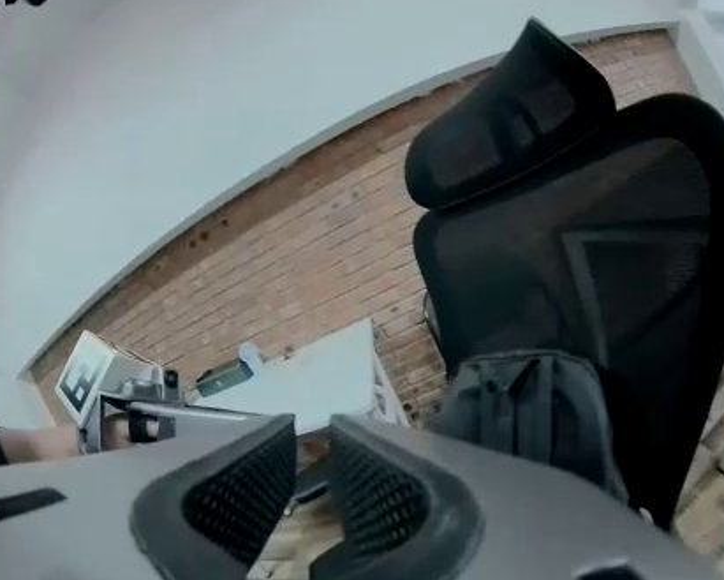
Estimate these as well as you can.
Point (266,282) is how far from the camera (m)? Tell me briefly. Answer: Looks like 1.017 m.
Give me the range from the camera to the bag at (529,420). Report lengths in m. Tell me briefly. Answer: Looks like 0.234 m.
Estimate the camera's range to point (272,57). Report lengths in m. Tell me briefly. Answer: Estimated at 0.737 m.
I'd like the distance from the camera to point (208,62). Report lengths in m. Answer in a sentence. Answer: I'd estimate 0.728 m.
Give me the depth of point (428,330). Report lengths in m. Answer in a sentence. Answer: It's 1.042 m away.
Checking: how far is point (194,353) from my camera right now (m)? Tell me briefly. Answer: 1.078 m.
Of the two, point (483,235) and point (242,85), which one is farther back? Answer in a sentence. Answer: It's point (242,85).
